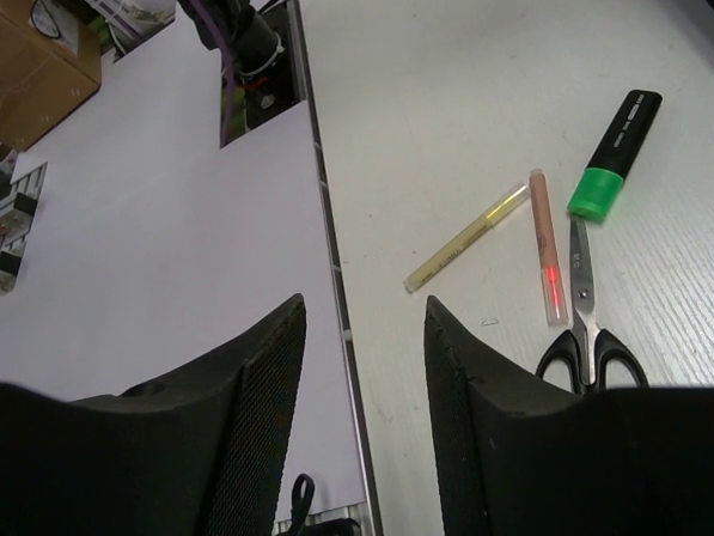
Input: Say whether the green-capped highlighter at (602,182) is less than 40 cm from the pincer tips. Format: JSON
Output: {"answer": true}
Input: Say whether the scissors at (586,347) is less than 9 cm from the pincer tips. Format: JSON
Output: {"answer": false}
